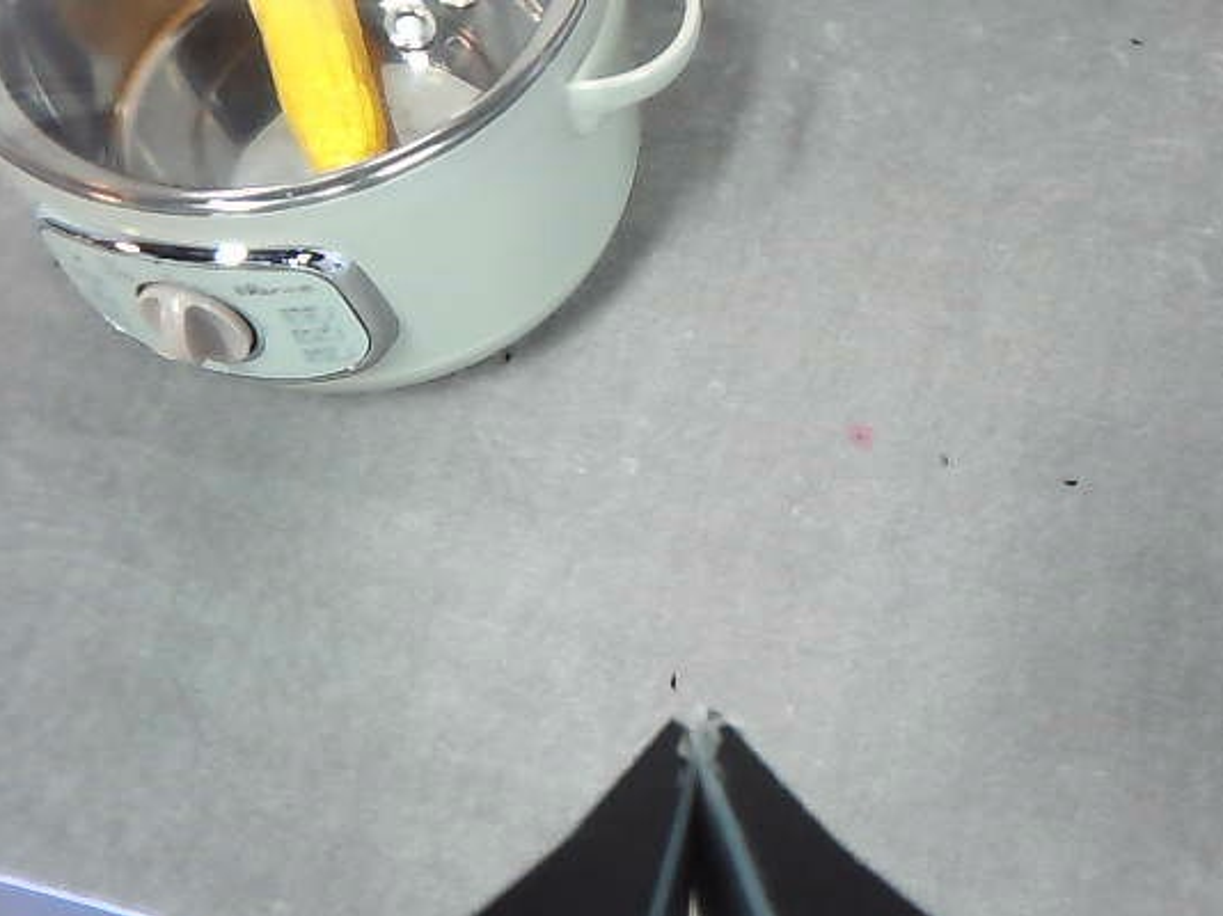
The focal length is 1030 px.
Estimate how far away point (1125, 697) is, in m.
0.402
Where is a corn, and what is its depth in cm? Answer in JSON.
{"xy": [321, 81], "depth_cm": 40.5}
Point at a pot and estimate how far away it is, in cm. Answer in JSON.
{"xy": [415, 253], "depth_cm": 35.5}
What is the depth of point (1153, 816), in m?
0.387
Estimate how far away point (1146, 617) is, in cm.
41.3
